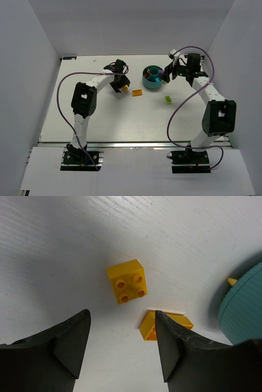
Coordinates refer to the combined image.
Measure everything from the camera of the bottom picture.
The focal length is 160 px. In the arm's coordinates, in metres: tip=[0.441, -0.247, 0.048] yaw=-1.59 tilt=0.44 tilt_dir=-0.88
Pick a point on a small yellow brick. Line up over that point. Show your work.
Small yellow brick: pixel (126, 281)
Where the gripper would land: (113, 295)
Offset right in the image ≈ 0.008 m
Offset up in the image ≈ 0.027 m
Image right, in the arm's axes = (cos(yaw), sin(yaw)) = (cos(-1.59), sin(-1.59)) = (-0.019, -1.000)
Image up, in the arm's axes = (-sin(yaw), cos(yaw)) = (1.000, -0.019)
Move = offset right * image right + offset up * image up = 0.008 * (-0.019, -1.000) + 0.027 * (1.000, -0.019) = (0.027, -0.009) m
Target = tip + move = (0.441, -0.247) + (0.027, -0.009) = (0.468, -0.256) m
Length of the move = sqrt(0.027^2 + (-0.009)^2) = 0.028 m
Lined up before moving (within 0.02 m)? 0.028 >= 0.02, so no
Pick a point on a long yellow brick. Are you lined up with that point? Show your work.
Long yellow brick: pixel (148, 327)
Where the gripper would land: (113, 295)
Offset right in the image ≈ 0.036 m
Offset up in the image ≈ -0.042 m
Image right, in the arm's axes = (cos(yaw), sin(yaw)) = (cos(-1.59), sin(-1.59)) = (-0.019, -1.000)
Image up, in the arm's axes = (-sin(yaw), cos(yaw)) = (1.000, -0.019)
Move = offset right * image right + offset up * image up = 0.036 * (-0.019, -1.000) + (-0.042) * (1.000, -0.019) = (-0.043, -0.035) m
Target = tip + move = (0.441, -0.247) + (-0.043, -0.035) = (0.398, -0.282) m
Length of the move = sqrt((-0.043)^2 + (-0.035)^2) = 0.055 m
Lined up (within 0.02 m)? 0.055 >= 0.02, so no
